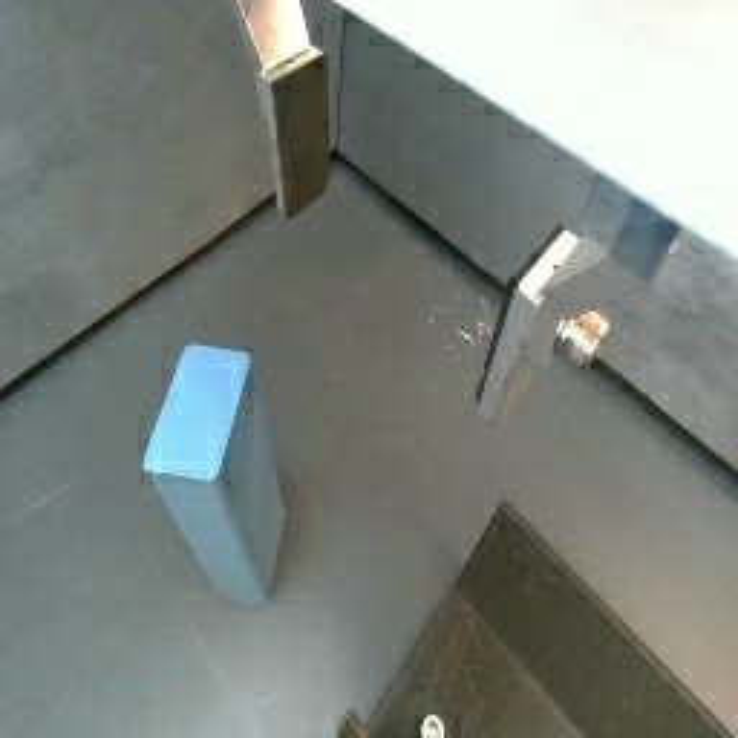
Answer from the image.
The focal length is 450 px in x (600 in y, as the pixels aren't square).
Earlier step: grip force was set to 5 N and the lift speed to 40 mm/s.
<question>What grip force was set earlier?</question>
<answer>The grip force was set to 5 N.</answer>
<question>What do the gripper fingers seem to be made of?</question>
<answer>They seem to be made of metal.</answer>
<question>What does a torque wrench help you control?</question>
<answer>How tightly a fastener is turned</answer>
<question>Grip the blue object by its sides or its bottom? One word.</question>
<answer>Sides</answer>
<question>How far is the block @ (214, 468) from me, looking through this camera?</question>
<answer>14.5 cm</answer>
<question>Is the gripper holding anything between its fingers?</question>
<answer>No, it's empty.</answer>
